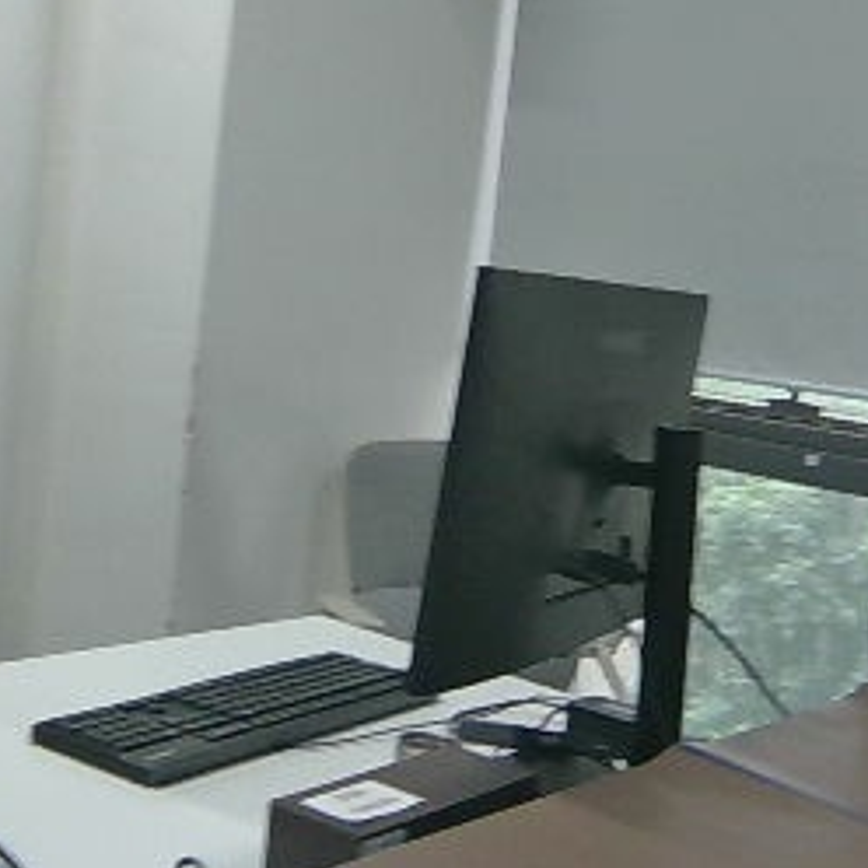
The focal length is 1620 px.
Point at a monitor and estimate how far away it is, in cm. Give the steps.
Position in the image: (565, 509)
Edge pixels: (549, 661), (599, 282)
Size in pixels = √((599 − 549)² + (661 − 282)²) = 382 px
Actual size ≈ 31.0 cm
Distance = focal length × actual size ÷ size in pixels = 1620 × 31.0 ÷ 382 = 131.5 cm
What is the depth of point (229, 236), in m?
2.500
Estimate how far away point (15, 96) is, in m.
2.593
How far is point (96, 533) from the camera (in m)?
2.575
